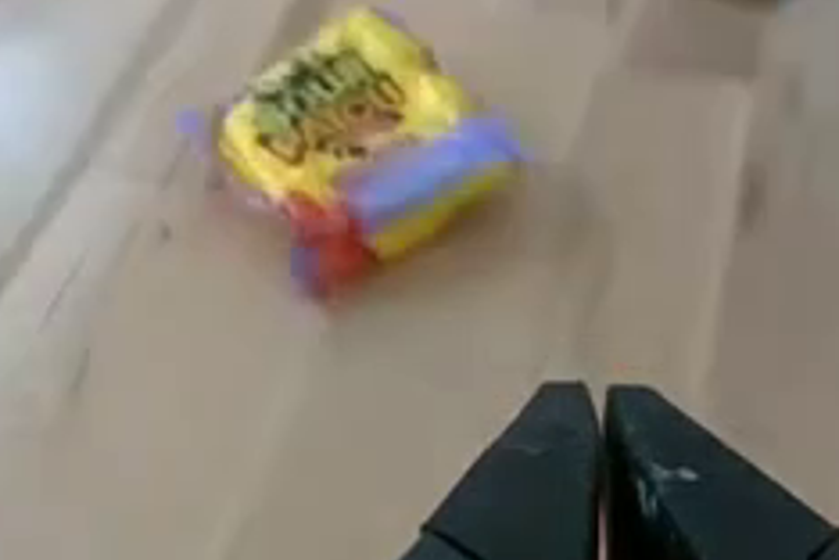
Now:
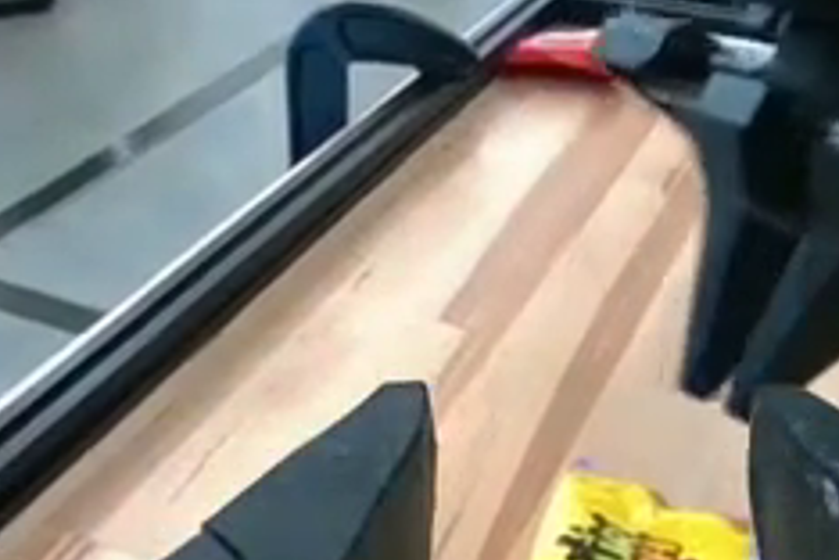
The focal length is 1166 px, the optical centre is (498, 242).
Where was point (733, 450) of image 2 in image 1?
[486, 0]
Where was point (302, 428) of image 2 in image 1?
[35, 60]
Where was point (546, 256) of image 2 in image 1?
out of view
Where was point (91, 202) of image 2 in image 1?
out of view
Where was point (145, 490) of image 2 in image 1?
out of view
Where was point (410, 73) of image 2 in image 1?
out of view
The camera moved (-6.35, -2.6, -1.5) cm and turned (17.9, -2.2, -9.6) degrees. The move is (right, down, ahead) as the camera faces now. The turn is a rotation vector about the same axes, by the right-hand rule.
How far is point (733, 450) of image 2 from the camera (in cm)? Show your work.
Same point in image 1: (486, 0)
Lens distortion: small
Without the rotation = (486, 0) rotated by (-17.9, 2.2, 9.6) degrees = (540, 372)
Shift in x = 540 − 733 = -193 px
Pixels from centre = 540 − 498 = 42 px
Depth = (focal length × move right − pixels from centre × move ahead) ÷ shift = (1166 × (-6.35) − 42 × (-1.5)) ÷ (-193) = (-7404.1 − (-63)) ÷ (-193) = -7341.1 ÷ (-193) = 38.0 cm
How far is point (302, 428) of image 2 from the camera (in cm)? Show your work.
Same point in image 1: (35, 60)
Lens distortion: small
Without the rotation = (35, 60) rotated by (-17.9, 2.2, 9.6) degrees = (96, 356)
Shift in x = 96 − 302 = -206 px
Pixels from centre = 96 − 498 = -402 px
Depth = (focal length × move right − pixels from centre × move ahead) ÷ shift = (1166 × (-6.35) − (-402) × (-1.5)) ÷ (-206) = (-7404.1 − 603) ÷ (-206) = -8007.1 ÷ (-206) = 38.9 cm
